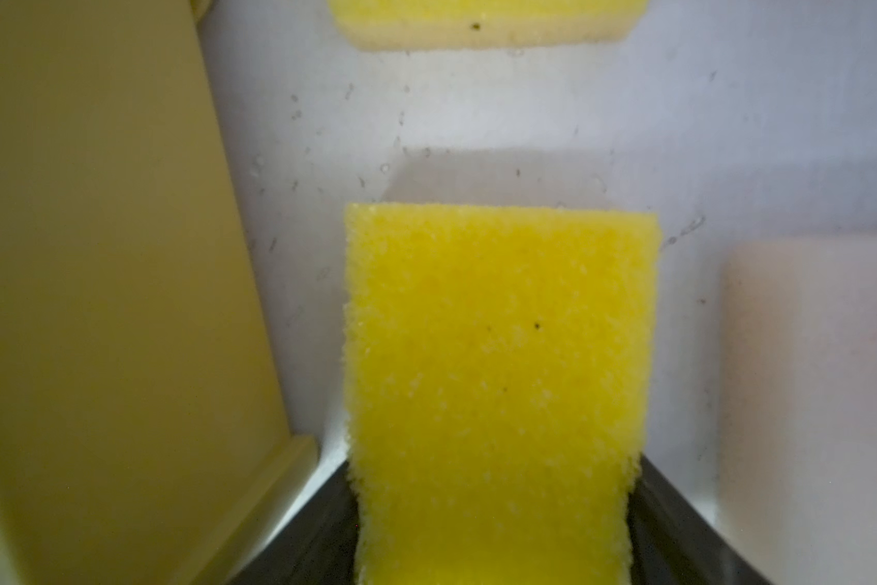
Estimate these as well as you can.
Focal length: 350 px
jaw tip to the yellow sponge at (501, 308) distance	5 cm
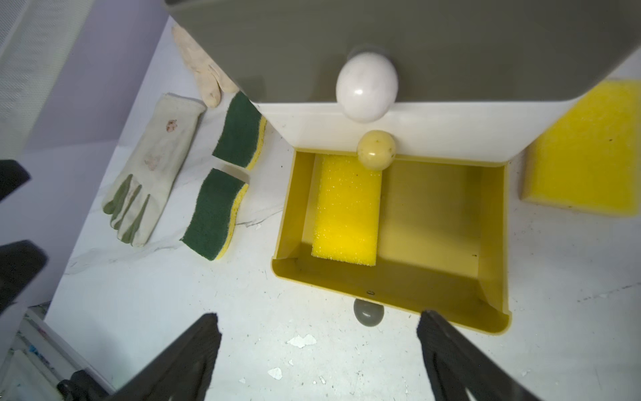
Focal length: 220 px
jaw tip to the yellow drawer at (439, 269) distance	19 cm
